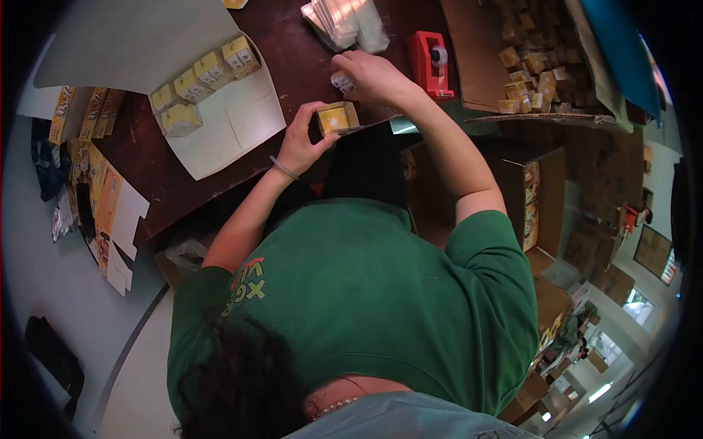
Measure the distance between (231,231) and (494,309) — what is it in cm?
38.7

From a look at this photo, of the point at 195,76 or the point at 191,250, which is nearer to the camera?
the point at 195,76

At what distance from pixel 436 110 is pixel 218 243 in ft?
1.351

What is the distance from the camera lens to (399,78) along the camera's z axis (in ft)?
0.913

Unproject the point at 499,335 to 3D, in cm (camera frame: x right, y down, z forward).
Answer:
(14.2, 11.2, 14.9)

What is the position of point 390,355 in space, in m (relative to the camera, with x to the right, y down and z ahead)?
(0.038, 0.121, 0.162)

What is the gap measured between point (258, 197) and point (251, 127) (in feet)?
0.444

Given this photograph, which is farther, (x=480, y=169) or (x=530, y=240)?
(x=530, y=240)

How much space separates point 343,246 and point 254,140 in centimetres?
26.5

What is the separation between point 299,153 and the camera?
34.8 centimetres

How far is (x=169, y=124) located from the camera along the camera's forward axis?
271mm

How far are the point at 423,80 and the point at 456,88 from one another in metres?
0.121

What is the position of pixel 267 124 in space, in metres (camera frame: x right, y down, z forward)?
(-0.144, -0.165, 0.371)

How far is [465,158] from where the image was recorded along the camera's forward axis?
0.969 ft

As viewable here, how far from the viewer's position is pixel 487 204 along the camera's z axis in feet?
0.993

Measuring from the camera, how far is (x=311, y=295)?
0.209m

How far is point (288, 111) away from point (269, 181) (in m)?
0.141

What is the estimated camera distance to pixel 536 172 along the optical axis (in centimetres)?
53.3

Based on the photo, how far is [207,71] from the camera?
26.1 centimetres

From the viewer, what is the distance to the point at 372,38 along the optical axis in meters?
0.318
